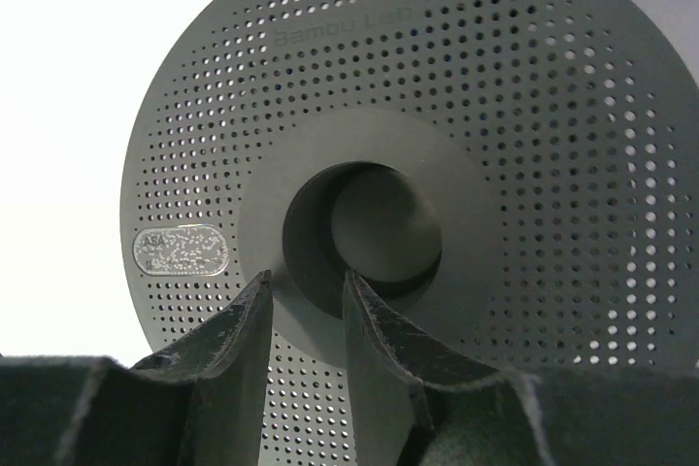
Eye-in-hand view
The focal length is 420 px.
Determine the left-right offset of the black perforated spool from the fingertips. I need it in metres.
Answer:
The lateral move that lines the hand up with the black perforated spool is 0.067 m to the right.
